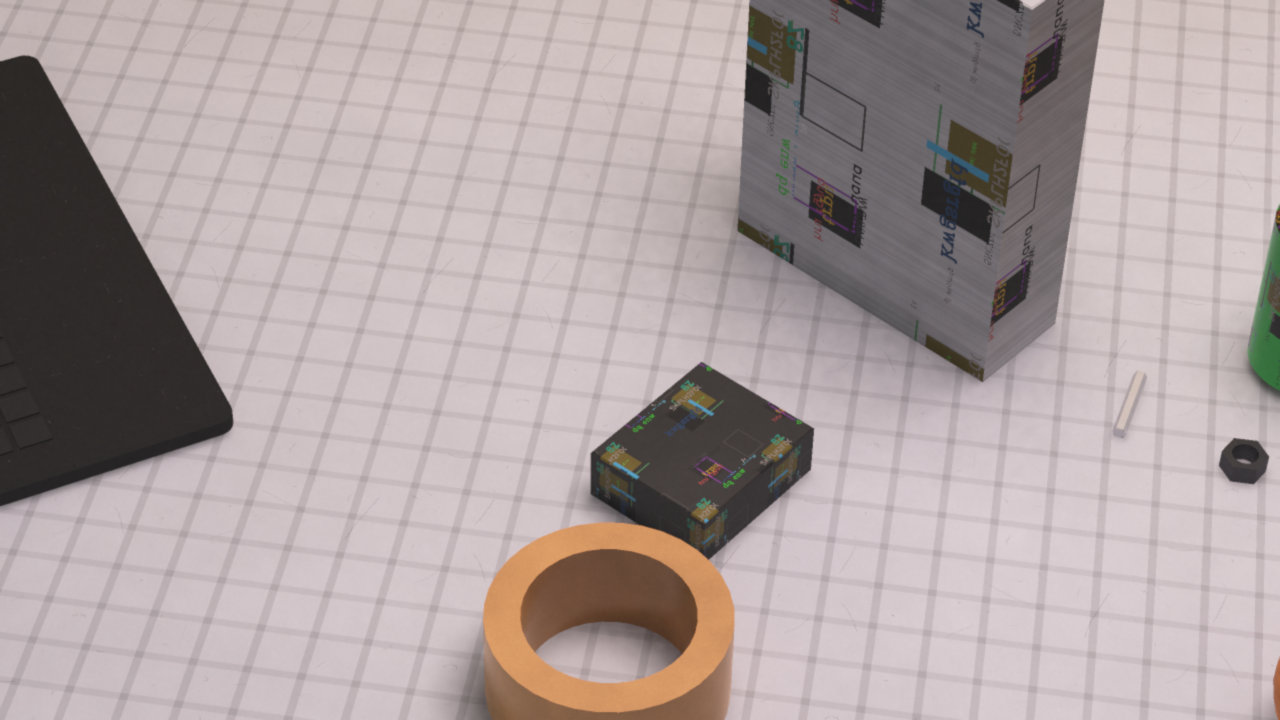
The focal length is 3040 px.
Can you tell me whether point (359, 67) or point (1000, 39) is closer to the camera? Tell me briefly.
Depth-wise, of point (359, 67) and point (1000, 39), the nearer is point (1000, 39).
Find the distance between the nut located at (1244, 453) and the camera. Tell me briefly.
The nut located at (1244, 453) sits 1.44 m from the camera.
Give me the range from the camera to the box located at (702, 460). Tell me briefly.
Measured from the camera, the box located at (702, 460) is 1.39 m away.
How far off is point (38, 174) from whoever took this picture? Tell me briefly.
Point (38, 174) sits 1.56 m from the camera.
What's the z-distance of point (879, 360) from the camera? Tell me briefly.
From where the picture was taken, point (879, 360) is about 1.48 m away.
